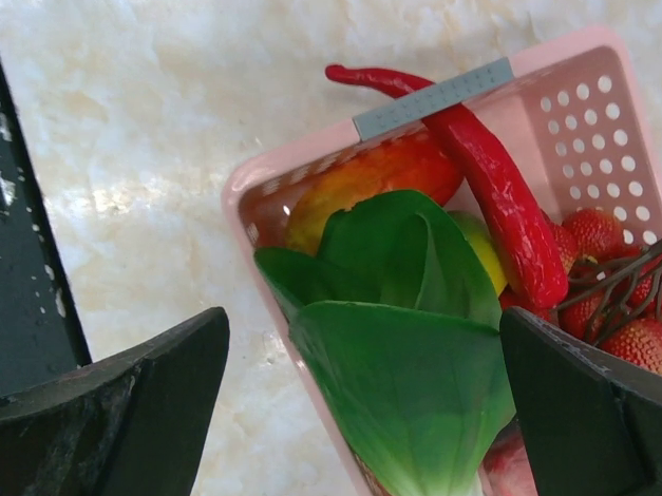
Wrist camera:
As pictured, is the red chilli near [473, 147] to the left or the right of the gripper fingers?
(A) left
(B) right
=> B
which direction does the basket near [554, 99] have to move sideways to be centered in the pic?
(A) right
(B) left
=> B
